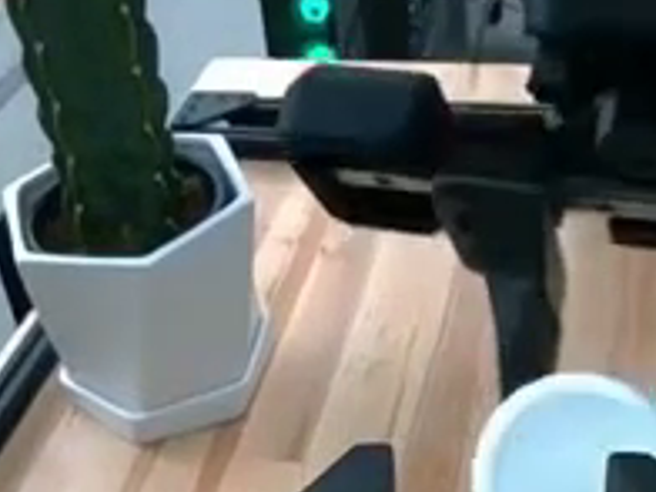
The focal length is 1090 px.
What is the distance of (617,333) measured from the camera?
0.687 metres

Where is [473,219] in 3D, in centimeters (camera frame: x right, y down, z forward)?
(3.6, -0.6, 26.7)

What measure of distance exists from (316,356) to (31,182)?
20.3 centimetres

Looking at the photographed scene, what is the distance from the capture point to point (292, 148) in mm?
283

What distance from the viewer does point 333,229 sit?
82.3 cm

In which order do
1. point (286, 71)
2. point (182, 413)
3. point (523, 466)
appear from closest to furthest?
point (523, 466)
point (182, 413)
point (286, 71)

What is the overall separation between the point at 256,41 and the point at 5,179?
875mm

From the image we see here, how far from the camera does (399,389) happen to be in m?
0.666

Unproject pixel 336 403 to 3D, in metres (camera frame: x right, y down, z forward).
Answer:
(0.006, 0.097, 0.661)

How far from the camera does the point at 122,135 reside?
571mm

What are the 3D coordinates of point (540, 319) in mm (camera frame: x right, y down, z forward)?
(52, 18, 262)

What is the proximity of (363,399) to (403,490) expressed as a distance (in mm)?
80

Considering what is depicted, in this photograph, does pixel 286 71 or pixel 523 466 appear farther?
pixel 286 71

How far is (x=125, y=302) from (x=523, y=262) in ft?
1.169

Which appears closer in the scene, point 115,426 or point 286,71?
point 115,426

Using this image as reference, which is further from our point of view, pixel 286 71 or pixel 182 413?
pixel 286 71

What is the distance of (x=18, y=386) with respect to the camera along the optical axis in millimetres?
694

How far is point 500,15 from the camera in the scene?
264.2 centimetres

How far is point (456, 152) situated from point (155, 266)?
31.7 centimetres

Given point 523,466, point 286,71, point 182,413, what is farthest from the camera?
point 286,71

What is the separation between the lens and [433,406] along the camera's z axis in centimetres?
64.8

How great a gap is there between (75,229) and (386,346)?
21.5 cm

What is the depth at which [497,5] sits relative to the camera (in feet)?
8.731
